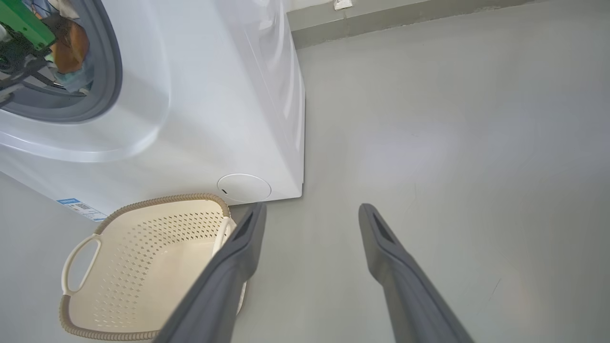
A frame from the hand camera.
the blue label at (78, 207) z distance from camera = 54.5 cm.
the round service cover at (244, 187) distance to camera = 47.6 cm.
the round service cover at (244, 187) / the wall skirting at (381, 19) distance = 82.8 cm.
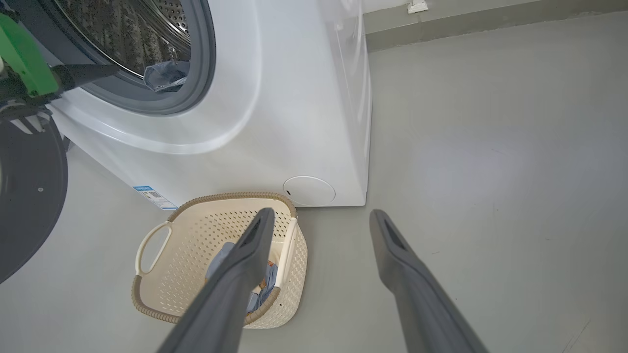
the washing machine at (275, 98) z distance from camera = 32.5 cm.
the spot at (496, 122) distance to camera = 56.2 cm.
the spot at (181, 303) / the blue label at (152, 196) distance = 31.1 cm.
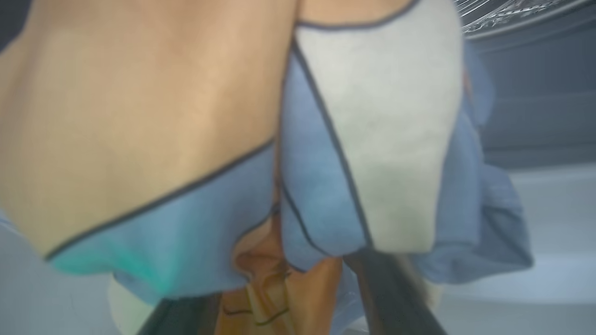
the spot at (387, 286) z distance from camera = 6.6 cm.
the spot at (381, 300) distance to camera = 6.4 cm.
the spot at (381, 300) / the spot at (387, 286) distance = 0.4 cm.
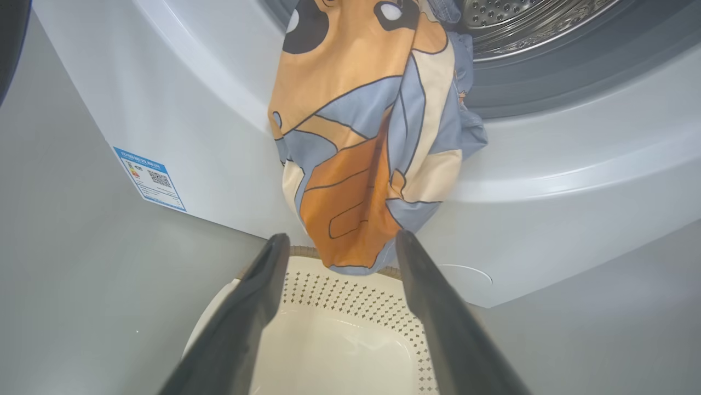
the blue label at (150, 178) z distance from camera = 34.4 cm.
the clothes at (361, 147) distance to camera = 17.0 cm.
the blue label at (150, 178) / the spot at (317, 181) distance = 28.2 cm.
